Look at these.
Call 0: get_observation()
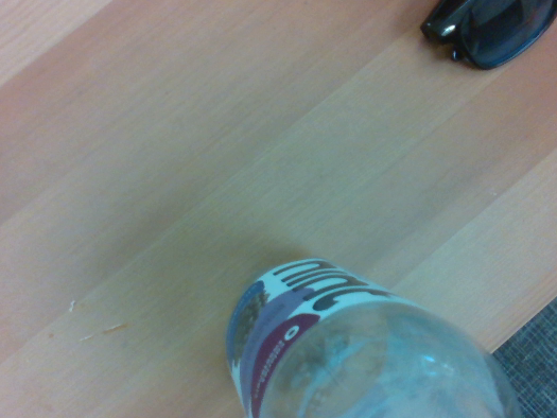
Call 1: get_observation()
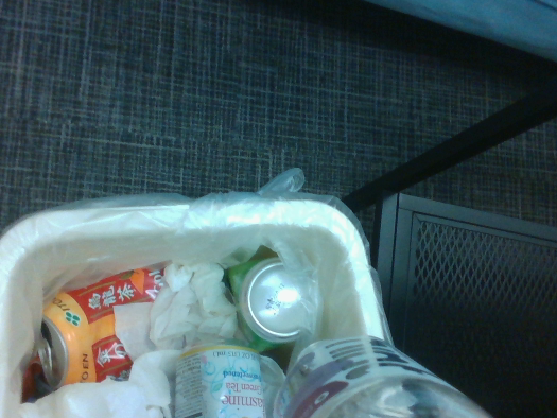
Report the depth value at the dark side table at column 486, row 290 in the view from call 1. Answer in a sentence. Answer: Measured from the camera, the dark side table at column 486, row 290 in the view from call 1 is 81.6 centimetres away.
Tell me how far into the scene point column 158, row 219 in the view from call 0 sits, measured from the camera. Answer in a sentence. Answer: The depth of point column 158, row 219 in the view from call 0 is 29.3 centimetres.
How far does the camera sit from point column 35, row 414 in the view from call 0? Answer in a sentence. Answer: The z-distance from the camera to point column 35, row 414 in the view from call 0 is 28.7 centimetres.
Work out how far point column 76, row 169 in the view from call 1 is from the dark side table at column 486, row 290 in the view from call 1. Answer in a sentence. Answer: distance from point column 76, row 169 in the view from call 1 to the dark side table at column 486, row 290 in the view from call 1 is roughly 52.9 centimetres
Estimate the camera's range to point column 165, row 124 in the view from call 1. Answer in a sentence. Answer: The estimated depth of point column 165, row 124 in the view from call 1 from the camera is 82.0 centimetres.
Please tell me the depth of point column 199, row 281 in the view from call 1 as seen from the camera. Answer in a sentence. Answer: The z-distance from the camera to point column 199, row 281 in the view from call 1 is 63.7 centimetres.
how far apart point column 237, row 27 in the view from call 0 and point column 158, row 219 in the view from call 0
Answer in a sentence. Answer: The distance from point column 237, row 27 in the view from call 0 to point column 158, row 219 in the view from call 0 is 9.5 centimetres.
